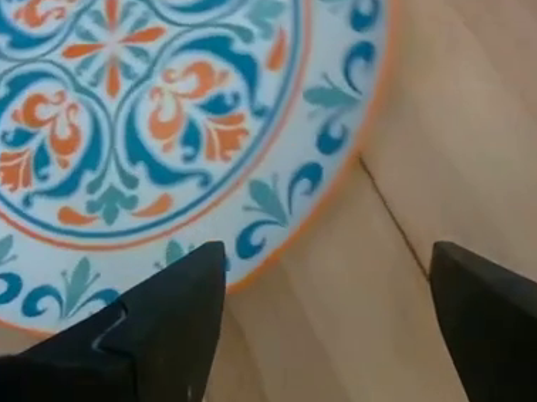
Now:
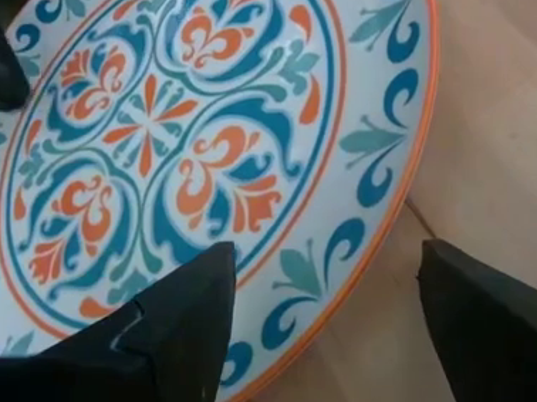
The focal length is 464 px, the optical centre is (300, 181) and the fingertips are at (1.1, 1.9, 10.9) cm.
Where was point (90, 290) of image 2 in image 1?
[66, 200]
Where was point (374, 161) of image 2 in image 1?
[332, 115]
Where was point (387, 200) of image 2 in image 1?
[343, 153]
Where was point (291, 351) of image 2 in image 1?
[263, 261]
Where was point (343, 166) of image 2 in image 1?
[305, 115]
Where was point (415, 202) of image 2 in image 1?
[365, 160]
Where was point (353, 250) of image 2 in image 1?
[312, 188]
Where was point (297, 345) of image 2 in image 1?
[268, 261]
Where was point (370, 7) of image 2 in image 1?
out of view
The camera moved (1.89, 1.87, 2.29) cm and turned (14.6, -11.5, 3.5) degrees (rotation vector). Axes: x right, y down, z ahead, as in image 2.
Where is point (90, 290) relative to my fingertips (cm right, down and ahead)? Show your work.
Match in image 1: (66, 200)
Lens distortion: small
Without the rotation = (66, 200) rotated by (-14.6, 11.5, -3.5) degrees = (171, 328)
Parallax in x = 171 - 90 = 81 px
Pixels from centre = 171 - 300 = -129 px
Depth = (focal length * move right - pixels from centre * move ahead) / parallax = (464 * 1.89 - (-129) * 2.29) / 81 = (876.96 - (-295.41)) / 81 = 1172.37 / 81 = 14.5 cm
Right of the camera = (x - centre x) * depth / focal length = (90 - 300) * 14.5 / 464 = -6.6 cm
Down from the camera = (y - centre y) * depth / focal length = (290 - 181) * 14.5 / 464 = 3.4 cm
Offset = (right, down, depth) - fingertips = (-6.6, 3.4, 14.5) - (1.1, 1.9, 10.9) = (-7.7, 1.5, 3.6) cm
Between the fingers? no
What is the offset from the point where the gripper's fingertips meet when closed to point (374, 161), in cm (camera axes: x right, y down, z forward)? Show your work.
Match in image 1: (332, 115)
Lens distortion: small
Without the rotation = (332, 115) rotated by (-14.6, 11.5, -3.5) degrees = (428, 229)
Parallax in y = 229 - 161 = 68 px
Pixels from centre = 229 - 181 = 48 px
Depth = (focal length * move down - pixels from centre * move ahead) / parallax = (464 * 1.87 - 48 * 2.29) / 68 = (867.68 - 109.92) / 68 = 757.76 / 68 = 11.1 cm
Right of the camera = (x - centre x) * depth / focal length = (374 - 300) * 11.1 / 464 = 1.8 cm
Down from the camera = (y - centre y) * depth / focal length = (161 - 181) * 11.1 / 464 = -0.5 cm
Offset = (right, down, depth) - fingertips = (1.8, -0.5, 11.1) - (1.1, 1.9, 10.9) = (0.7, -2.4, 0.2) cm
Between the fingers? no
